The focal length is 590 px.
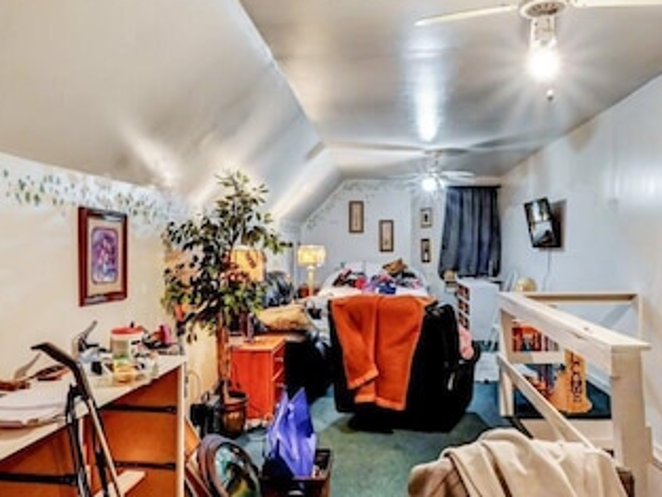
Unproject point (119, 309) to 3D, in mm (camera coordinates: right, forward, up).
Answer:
(-1081, 3179, -291)

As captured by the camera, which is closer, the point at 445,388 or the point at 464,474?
the point at 464,474

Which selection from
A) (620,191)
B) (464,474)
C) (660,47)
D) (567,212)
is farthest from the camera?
(567,212)

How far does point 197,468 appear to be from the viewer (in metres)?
3.07

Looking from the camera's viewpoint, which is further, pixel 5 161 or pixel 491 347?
pixel 491 347

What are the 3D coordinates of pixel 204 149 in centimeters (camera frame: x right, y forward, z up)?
(-80, 373, 65)

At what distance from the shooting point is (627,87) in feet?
11.4

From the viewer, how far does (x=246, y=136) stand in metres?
4.13

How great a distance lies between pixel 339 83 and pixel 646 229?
2043mm

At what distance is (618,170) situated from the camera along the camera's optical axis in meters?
3.94

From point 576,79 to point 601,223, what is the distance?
1.37 meters

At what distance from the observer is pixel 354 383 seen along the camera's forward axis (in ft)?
14.5

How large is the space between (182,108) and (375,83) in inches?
44.3

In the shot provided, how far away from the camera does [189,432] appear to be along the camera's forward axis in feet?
10.2

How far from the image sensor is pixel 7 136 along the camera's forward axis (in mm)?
2152

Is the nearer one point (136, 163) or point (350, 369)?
point (136, 163)

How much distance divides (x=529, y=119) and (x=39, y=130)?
3.54m

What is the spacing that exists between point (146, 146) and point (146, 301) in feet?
3.03

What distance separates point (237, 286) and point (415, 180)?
5.35m

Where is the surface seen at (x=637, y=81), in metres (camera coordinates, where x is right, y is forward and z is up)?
(1.82, 3.33, 1.00)

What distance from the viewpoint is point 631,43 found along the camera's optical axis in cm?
266

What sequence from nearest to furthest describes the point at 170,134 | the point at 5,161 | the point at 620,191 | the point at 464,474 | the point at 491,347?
the point at 464,474, the point at 5,161, the point at 170,134, the point at 620,191, the point at 491,347

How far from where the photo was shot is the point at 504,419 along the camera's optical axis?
443 centimetres
